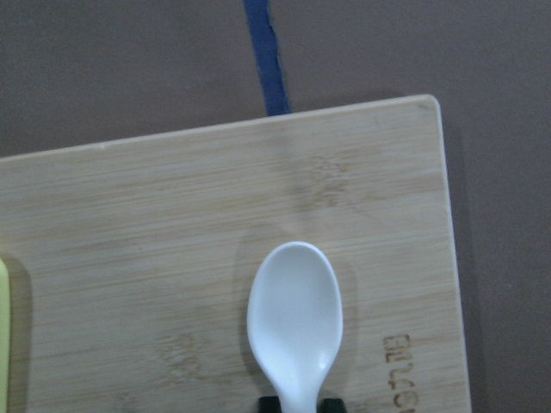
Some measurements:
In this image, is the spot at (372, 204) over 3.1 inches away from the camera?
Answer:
Yes.
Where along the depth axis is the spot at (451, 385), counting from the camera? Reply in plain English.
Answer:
6.1 inches from the camera.
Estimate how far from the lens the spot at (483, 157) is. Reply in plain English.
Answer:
The camera is 6.5 inches from the spot at (483, 157).
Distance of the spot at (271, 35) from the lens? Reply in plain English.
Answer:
6.2 inches or so.
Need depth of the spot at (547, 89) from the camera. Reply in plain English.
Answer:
6.4 inches.
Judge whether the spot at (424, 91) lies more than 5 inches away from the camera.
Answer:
Yes.
